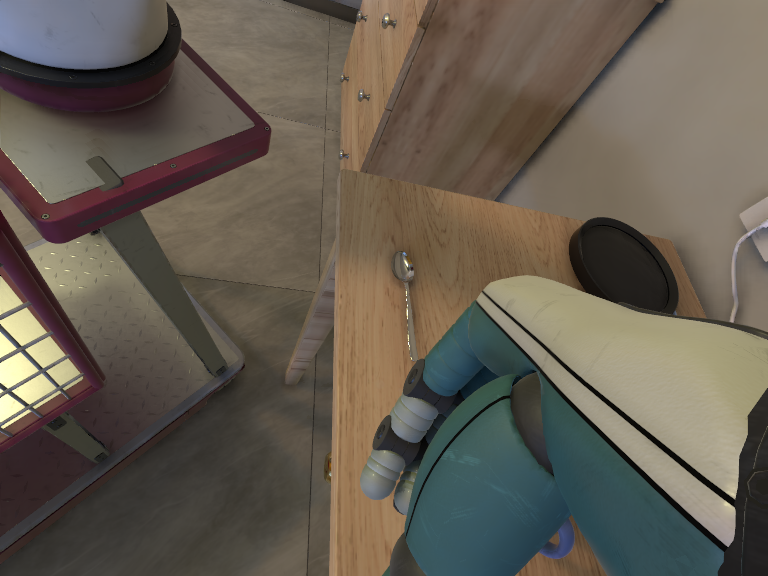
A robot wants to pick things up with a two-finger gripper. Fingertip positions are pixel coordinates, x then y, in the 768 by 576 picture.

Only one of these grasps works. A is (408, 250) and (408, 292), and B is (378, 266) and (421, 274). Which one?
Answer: B

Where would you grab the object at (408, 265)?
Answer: [[381, 266], [418, 271]]

